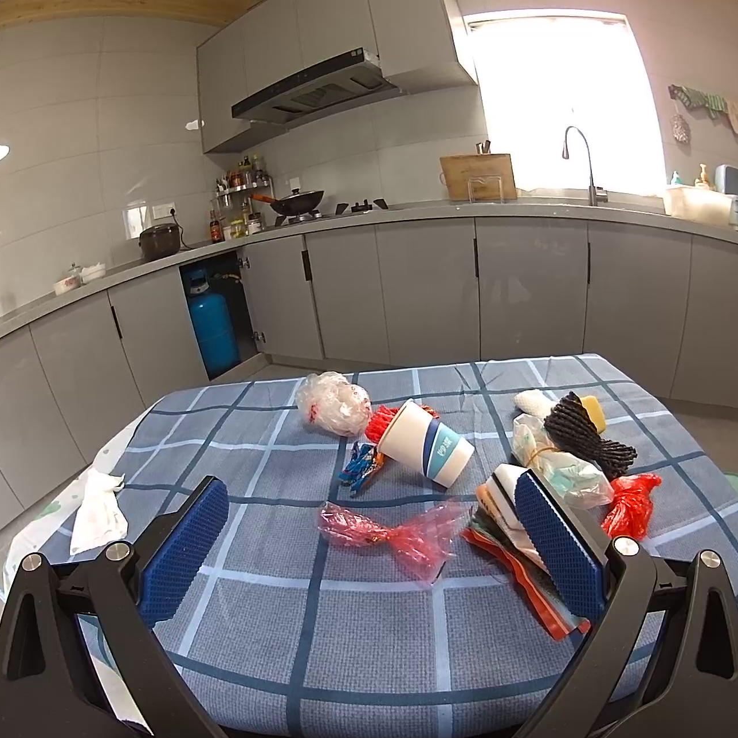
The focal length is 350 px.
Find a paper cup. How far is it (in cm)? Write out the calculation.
Location: (418, 440)
Edges: (391, 422), (461, 471)
Span in pixels = √((461 - 391)² + (471 - 422)²) = 85 px
True span ≈ 8.7 cm
Distance = focal length × true span / span in pixels = 350 × 8.7 / 85 = 35.8 cm
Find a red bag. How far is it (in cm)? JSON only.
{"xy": [631, 505], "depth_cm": 23.0}
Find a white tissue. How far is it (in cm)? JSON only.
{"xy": [100, 523], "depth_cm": 32.1}
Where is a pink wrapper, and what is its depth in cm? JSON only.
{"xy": [422, 541], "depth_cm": 29.0}
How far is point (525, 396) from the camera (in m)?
0.465
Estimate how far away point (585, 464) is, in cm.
28.7
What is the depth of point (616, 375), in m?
0.520
